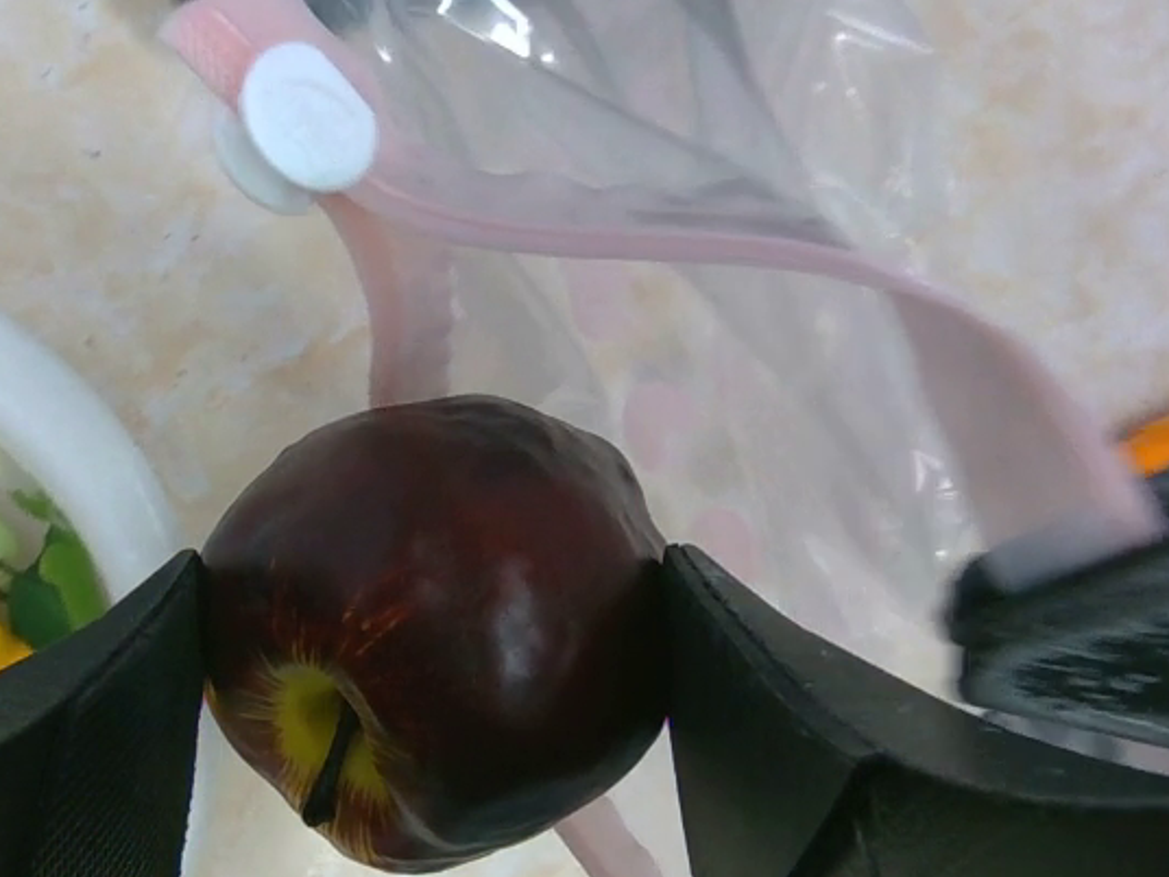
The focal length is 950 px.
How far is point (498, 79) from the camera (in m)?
0.369
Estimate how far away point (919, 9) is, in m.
0.414
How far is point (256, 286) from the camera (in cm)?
33.4
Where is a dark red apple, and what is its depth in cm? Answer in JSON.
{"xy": [439, 644], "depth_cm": 11.6}
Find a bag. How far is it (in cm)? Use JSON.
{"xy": [587, 114], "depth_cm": 37.4}
